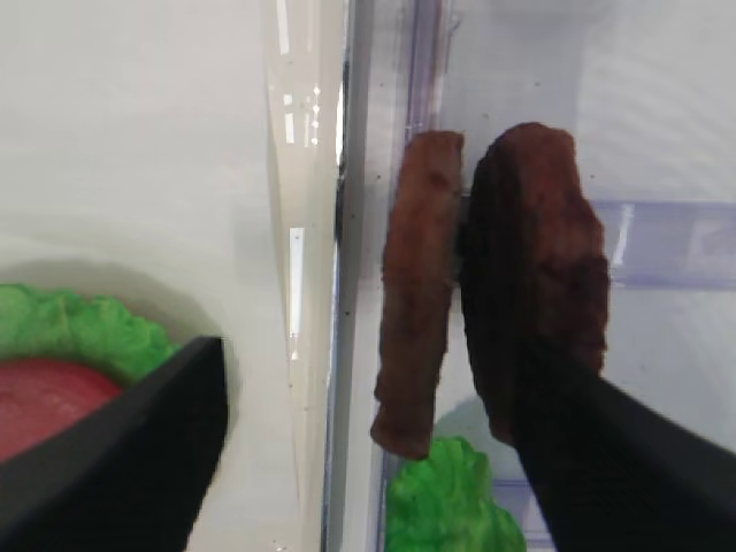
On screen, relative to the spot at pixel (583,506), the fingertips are higher.
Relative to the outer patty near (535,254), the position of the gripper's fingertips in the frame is lower.
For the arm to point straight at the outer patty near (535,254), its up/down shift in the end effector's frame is 23 mm up.
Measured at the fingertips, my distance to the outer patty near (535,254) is 45 mm.
